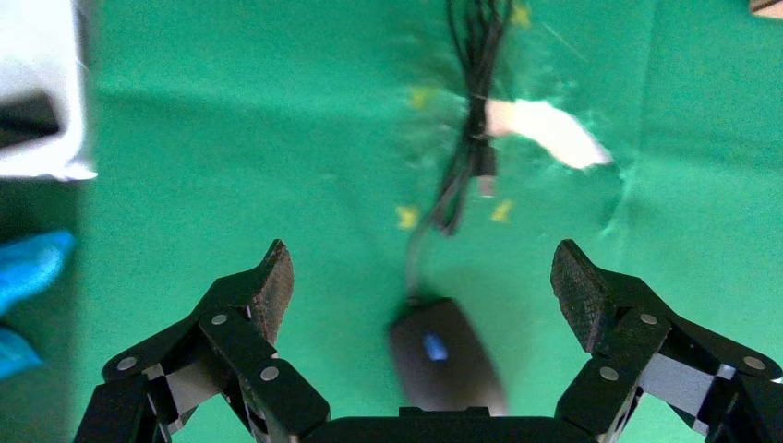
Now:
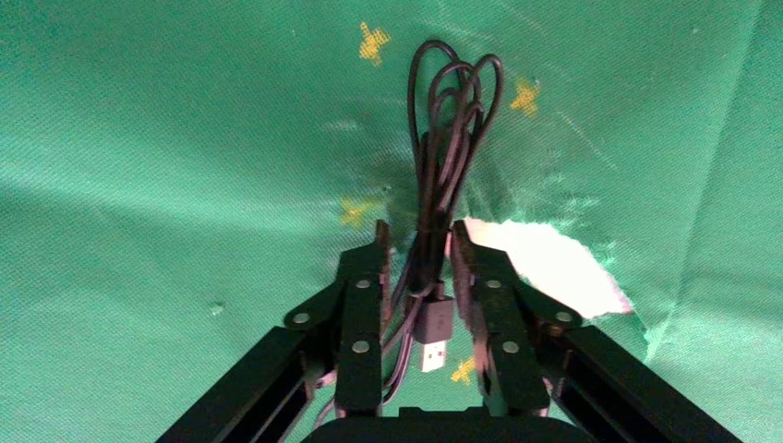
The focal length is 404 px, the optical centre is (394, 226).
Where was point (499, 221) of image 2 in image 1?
[513, 101]
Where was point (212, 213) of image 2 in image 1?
[323, 106]
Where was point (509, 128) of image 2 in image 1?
[512, 35]
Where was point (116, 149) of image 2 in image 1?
[258, 66]
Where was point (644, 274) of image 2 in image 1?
[615, 132]
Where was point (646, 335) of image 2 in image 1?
[622, 175]
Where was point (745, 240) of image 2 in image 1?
[678, 104]
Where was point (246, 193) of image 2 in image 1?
[345, 90]
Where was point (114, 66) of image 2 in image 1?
[254, 10]
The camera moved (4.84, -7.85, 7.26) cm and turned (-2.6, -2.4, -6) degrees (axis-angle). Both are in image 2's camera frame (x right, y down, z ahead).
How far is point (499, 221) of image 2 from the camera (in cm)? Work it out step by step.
Match in image 1: (513, 101)
Lens distortion: small
With the camera's turn undone = (513, 101) rotated by (2.6, 2.4, 6) degrees = (547, 93)
Shift in y = 93 - 221 = -128 px
Pixels from centre = 93 - 226 = -133 px
Depth = (focal length · move down - pixels from centre · move ahead) / shift = (404 · (-7.85) - (-133) · 7.26) / (-128) = (-3171.4 - (-965.58)) / (-128) = -2205.82 / (-128) = 17.2 cm
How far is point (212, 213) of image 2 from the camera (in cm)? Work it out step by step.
Match in image 1: (323, 106)
Lens distortion: small
With the camera's turn undone = (323, 106) rotated by (2.6, 2.4, 6) degrees = (353, 81)
Shift in x = 353 - 212 = 141 px
Pixels from centre = 353 - 394 = -41 px
Depth = (focal length · move right - pixels from centre · move ahead) / shift = (404 · 4.84 - (-41) · 7.26) / 141 = (1955.36 - (-297.66)) / 141 = 2253.02 / 141 = 16.0 cm
